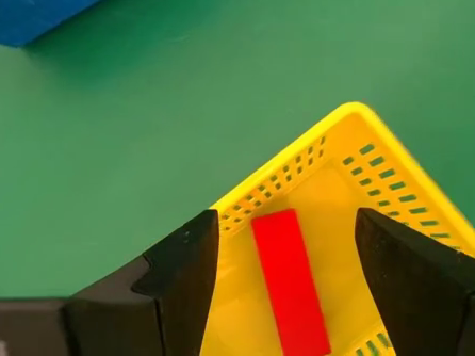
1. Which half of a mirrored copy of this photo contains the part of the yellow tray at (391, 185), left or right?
Left.
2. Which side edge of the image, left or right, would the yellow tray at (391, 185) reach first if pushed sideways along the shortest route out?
Right.
